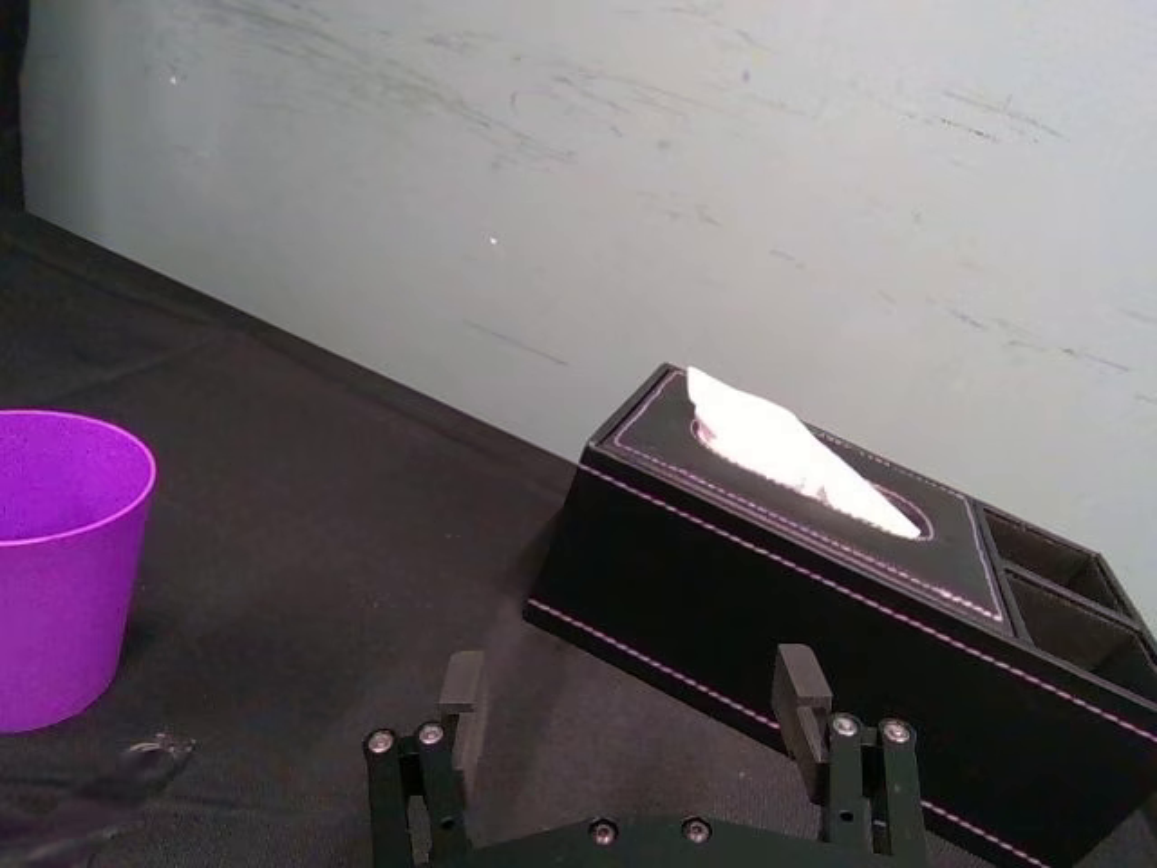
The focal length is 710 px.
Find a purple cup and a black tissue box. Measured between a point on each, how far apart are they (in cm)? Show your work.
Purple cup: at (64, 559), depth ≈ 17.8 cm
Black tissue box: at (814, 579), depth ≈ 26.4 cm
Difference across the image ≈ 21.8 cm
Depth difference = 26.4 − 17.8 = 8.6 cm
Distance = √(difference across the image² + depth difference²) = √(21.8² + 8.6²) = 23.4 cm
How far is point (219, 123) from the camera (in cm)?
74.1
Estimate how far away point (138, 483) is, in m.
0.215
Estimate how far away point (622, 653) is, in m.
0.308
